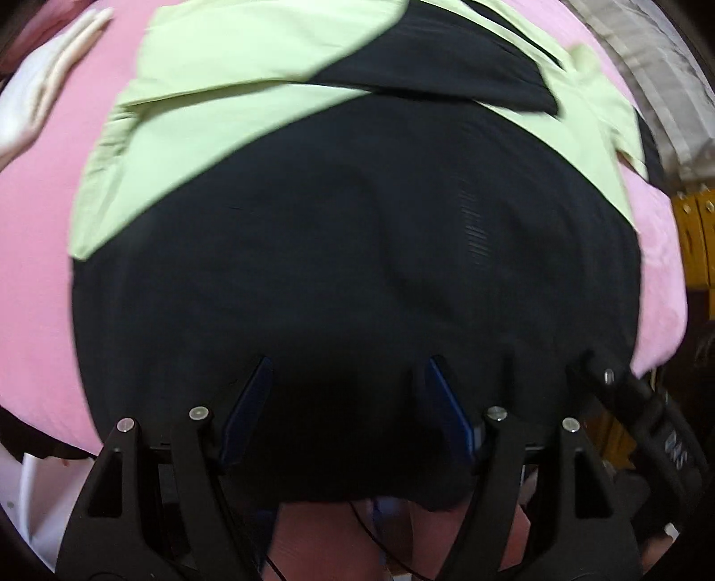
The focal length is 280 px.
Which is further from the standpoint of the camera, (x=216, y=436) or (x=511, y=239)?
(x=511, y=239)

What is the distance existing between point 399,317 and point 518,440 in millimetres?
80

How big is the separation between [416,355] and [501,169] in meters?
0.136

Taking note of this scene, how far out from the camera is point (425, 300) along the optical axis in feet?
0.422

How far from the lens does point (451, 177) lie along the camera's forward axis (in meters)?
0.148

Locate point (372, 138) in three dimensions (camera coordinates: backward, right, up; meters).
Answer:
(-0.152, 0.010, 0.093)

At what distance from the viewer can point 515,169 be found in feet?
0.515

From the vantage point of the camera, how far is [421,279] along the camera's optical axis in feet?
0.423

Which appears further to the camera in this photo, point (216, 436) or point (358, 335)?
point (358, 335)

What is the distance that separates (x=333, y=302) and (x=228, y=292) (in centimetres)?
5.4

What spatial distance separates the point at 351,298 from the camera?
129mm

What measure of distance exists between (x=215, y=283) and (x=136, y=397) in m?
0.087

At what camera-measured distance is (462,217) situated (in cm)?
14.0

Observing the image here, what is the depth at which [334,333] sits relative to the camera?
0.124 meters

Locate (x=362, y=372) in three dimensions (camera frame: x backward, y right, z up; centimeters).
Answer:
(-12.2, 0.3, -3.8)

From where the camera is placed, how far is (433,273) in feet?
0.425

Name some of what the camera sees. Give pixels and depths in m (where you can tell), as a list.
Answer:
- white cloth (40,90)
- large black garment (349,250): 0.133 m
- pink bed cover (40,250)
